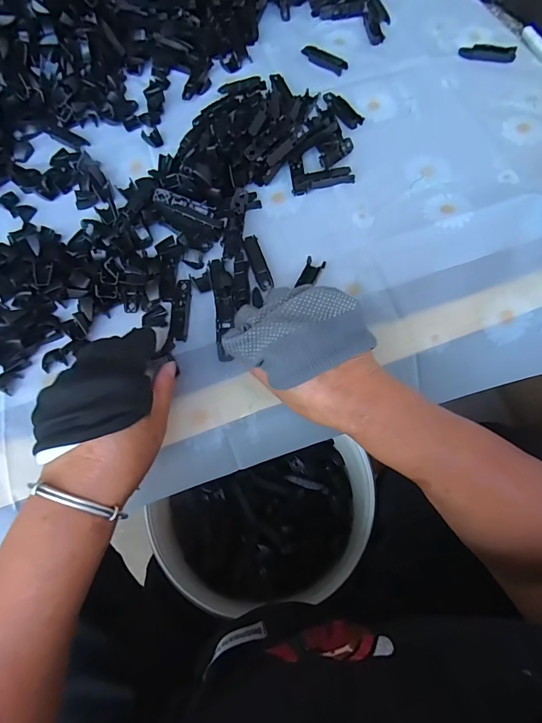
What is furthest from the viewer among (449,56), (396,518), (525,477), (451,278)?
(449,56)

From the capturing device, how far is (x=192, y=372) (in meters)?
0.359

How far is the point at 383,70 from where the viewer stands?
49.1 cm

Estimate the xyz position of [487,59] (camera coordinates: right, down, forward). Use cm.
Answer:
(26.2, -36.6, 49.1)

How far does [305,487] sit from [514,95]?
1.841 ft

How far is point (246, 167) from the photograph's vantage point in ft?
1.378

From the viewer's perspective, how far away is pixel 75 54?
490mm

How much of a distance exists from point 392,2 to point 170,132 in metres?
0.360

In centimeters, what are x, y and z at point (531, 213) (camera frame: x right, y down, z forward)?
(25.5, -14.4, 39.4)

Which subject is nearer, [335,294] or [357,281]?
[335,294]

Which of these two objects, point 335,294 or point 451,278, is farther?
point 451,278

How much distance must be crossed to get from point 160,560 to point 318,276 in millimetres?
378

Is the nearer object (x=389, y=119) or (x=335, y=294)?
(x=335, y=294)

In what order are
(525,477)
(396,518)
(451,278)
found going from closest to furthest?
1. (525,477)
2. (451,278)
3. (396,518)

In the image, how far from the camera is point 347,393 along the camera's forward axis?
29.0 cm

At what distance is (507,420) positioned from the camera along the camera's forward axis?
84.9 centimetres

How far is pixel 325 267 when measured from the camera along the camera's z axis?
1.278 ft

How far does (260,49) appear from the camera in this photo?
1.718ft

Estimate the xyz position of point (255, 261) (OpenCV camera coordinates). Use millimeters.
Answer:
(-15, -98, 395)

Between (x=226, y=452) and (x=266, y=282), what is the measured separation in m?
0.163

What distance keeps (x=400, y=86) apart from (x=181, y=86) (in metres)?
0.265

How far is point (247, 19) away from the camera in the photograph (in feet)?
1.691

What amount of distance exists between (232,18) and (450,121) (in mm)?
304
